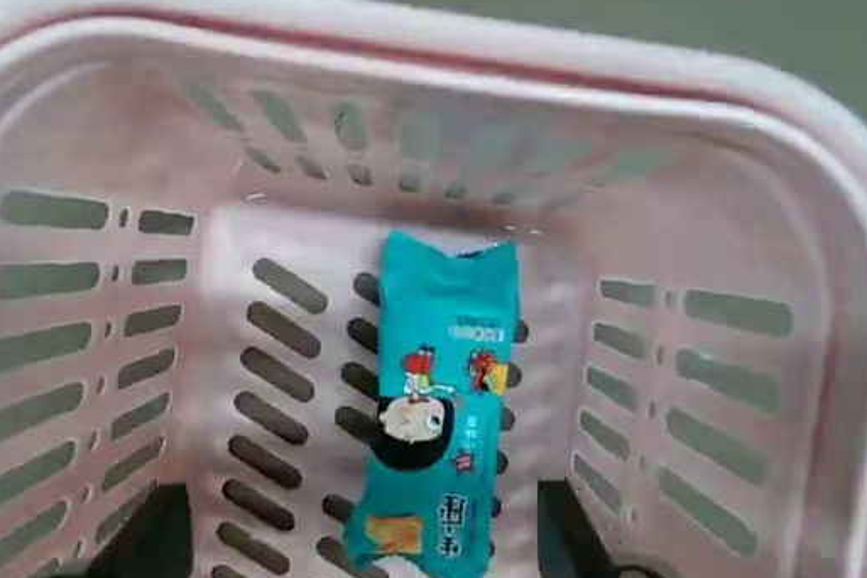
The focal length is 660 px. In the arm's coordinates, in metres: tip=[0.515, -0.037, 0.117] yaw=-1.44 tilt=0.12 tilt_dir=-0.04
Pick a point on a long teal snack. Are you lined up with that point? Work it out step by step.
Long teal snack: at (440, 413)
Spot straight below the gripper: (377, 417)
Error right in the picture ≈ 0.021 m
Error up in the picture ≈ 0.001 m
Picture right, in the arm's axes = (cos(yaw), sin(yaw)) = (cos(-1.44), sin(-1.44)) = (0.130, -0.991)
Picture up, in the arm's axes = (-sin(yaw), cos(yaw)) = (0.991, 0.130)
Move = error right × picture right + error up × picture up = 0.021 × (0.130, -0.991) + 0.001 × (0.991, 0.130) = (0.004, -0.021) m
New position = tip + move = (0.515, -0.037) + (0.004, -0.021) = (0.519, -0.058) m
Length of the move = √(0.004² + (-0.021)²) = 0.021 m
Lined up (within 0.02 m)? 0.021 ≥ 0.02, so no
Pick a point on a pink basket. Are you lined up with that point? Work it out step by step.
Pink basket: at (832, 142)
Spot straight below the gripper: (377, 417)
Error right in the picture ≈ 0.083 m
Error up in the picture ≈ 0.075 m
Picture right, in the arm's axes = (cos(yaw), sin(yaw)) = (cos(-1.44), sin(-1.44)) = (0.130, -0.991)
Picture up, in the arm's axes = (-sin(yaw), cos(yaw)) = (0.991, 0.130)
Move = error right × picture right + error up × picture up = 0.083 × (0.130, -0.991) + 0.075 × (0.991, 0.130) = (0.085, -0.073) m
New position = tip + move = (0.515, -0.037) + (0.085, -0.073) = (0.600, -0.110) m
Length of the move = √(0.085² + (-0.073)²) = 0.112 m
Lined up (within 0.02 m)? 0.112 ≥ 0.02, so no
